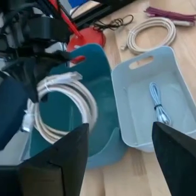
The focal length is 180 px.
Input: The teal bin located at (92,71) sits on which side of the fingers, left or right?
(A) right
(B) left
Output: (B) left
Input: If the end effector travels 0.22 meters straight along where it's pointed, does it stop short of the teal bin located at (92,71)?
(A) No
(B) Yes
Output: (B) Yes
